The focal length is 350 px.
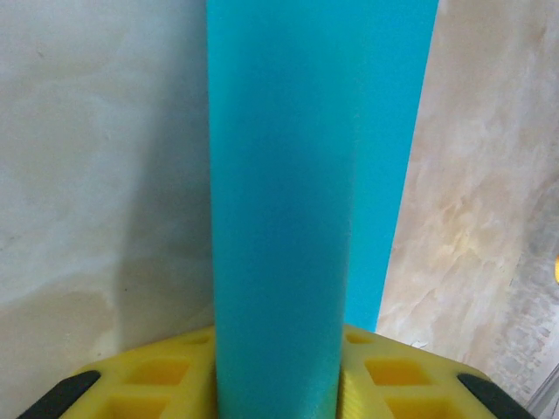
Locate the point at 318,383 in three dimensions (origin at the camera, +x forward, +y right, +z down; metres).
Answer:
(0.059, 0.008, 0.030)

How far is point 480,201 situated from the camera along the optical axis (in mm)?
164

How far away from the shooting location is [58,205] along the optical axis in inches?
2.33

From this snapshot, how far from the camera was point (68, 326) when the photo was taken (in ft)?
0.215

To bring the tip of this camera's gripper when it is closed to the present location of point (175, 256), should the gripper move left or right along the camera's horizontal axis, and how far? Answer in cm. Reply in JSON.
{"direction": "left", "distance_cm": 2.2}

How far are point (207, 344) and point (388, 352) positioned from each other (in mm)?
39

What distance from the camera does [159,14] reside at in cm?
6.0

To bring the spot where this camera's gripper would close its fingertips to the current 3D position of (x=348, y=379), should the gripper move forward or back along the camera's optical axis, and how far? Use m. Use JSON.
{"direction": "back", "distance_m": 0.031}

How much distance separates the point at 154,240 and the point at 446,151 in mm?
114

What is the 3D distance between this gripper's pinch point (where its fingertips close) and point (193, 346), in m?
0.027

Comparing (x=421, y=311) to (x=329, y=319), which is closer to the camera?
(x=329, y=319)

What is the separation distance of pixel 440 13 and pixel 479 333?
0.197 metres

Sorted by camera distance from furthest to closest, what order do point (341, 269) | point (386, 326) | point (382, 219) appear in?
point (386, 326) > point (382, 219) > point (341, 269)

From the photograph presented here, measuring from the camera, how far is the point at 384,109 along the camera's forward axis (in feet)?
0.303

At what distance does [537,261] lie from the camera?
0.258 metres

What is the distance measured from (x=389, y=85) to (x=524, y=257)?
211mm

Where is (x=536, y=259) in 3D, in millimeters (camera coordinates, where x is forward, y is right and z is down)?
(255, 197, 35)

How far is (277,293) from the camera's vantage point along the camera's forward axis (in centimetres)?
5.2

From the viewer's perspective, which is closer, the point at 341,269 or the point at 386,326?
the point at 341,269

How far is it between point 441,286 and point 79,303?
15.4cm

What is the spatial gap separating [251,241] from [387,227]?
0.232 feet

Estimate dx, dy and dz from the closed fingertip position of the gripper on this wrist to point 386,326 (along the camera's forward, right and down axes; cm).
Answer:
(4.8, 4.6, 1.3)

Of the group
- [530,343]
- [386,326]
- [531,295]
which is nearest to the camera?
[386,326]

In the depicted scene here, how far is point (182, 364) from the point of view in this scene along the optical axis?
0.070 metres

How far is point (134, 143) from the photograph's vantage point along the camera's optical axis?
6.4cm

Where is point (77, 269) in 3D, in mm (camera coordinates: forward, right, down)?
(64, -37, 11)

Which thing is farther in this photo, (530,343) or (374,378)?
(530,343)
